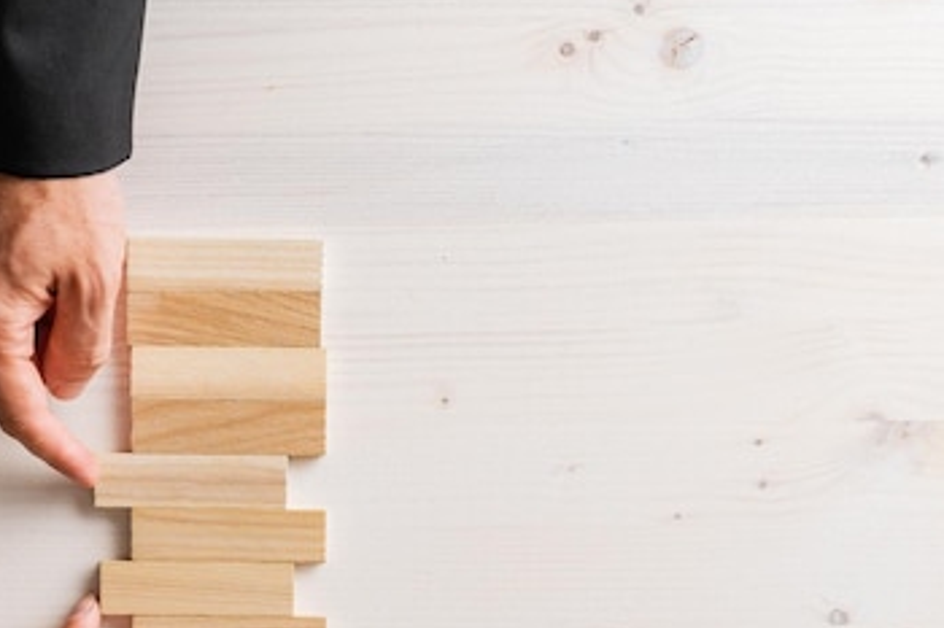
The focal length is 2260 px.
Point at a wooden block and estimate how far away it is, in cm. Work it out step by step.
Pixel: (227, 535)
Endpoints: (133, 532), (325, 535)
Apparent span = √((325 - 133)² + (535 - 532)²) = 192 px
Physical span ≈ 7.5 cm
Distance = focal length × physical span / apparent span = 2260 × 7.5 / 192 = 88.3 cm
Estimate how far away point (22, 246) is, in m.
0.833
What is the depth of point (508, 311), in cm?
89.0
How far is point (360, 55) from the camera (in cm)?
89.1
